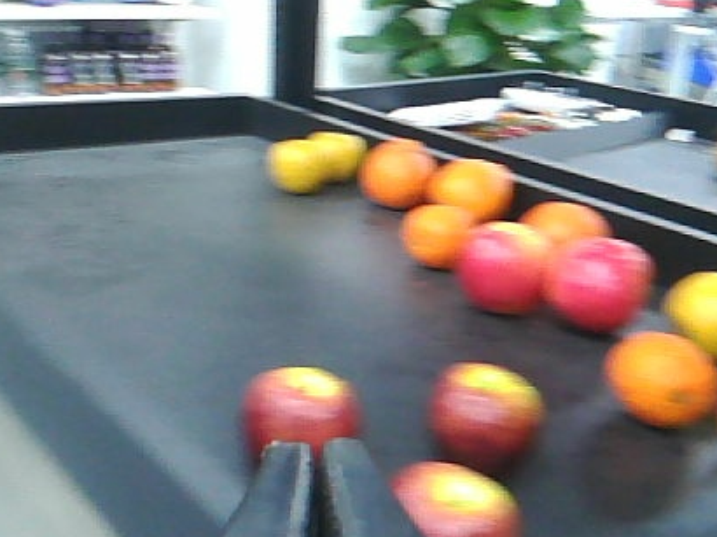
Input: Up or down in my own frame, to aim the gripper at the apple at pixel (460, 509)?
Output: Move the gripper down.
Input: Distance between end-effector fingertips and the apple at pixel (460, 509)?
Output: The gap is 0.356 meters.
